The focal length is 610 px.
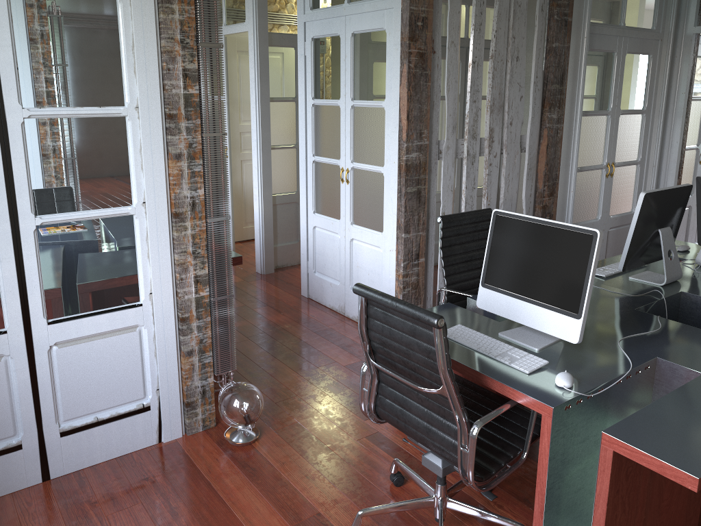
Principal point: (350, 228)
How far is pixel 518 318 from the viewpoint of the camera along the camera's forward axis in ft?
7.76

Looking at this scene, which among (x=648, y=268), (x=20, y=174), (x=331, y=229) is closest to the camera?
(x=20, y=174)

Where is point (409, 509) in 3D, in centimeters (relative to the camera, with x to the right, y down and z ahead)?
(23, 107, 232)

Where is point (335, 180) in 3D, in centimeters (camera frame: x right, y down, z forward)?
(-12, -36, 453)

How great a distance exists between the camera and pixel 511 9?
3783mm

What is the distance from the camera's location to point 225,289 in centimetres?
298

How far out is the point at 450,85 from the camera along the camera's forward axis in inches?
141

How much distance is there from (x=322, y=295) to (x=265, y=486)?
2.29 m

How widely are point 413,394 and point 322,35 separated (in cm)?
304

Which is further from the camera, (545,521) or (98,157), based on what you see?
(98,157)

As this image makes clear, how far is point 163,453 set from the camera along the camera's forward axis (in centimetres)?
289

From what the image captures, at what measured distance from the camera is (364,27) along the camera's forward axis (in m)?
4.00

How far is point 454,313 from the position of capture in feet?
8.75

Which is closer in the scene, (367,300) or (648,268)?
(367,300)

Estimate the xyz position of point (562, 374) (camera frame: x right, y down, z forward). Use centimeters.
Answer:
(71, 49, 203)

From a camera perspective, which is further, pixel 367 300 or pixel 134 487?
pixel 134 487

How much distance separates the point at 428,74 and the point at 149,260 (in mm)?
1813

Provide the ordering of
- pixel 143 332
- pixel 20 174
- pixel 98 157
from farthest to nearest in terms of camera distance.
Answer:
pixel 143 332 → pixel 98 157 → pixel 20 174

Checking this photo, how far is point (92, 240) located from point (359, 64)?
2.23 m

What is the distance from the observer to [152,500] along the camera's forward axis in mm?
2558

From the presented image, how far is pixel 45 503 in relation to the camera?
253 centimetres

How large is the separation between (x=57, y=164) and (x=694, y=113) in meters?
5.26

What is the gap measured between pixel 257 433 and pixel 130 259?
106 centimetres
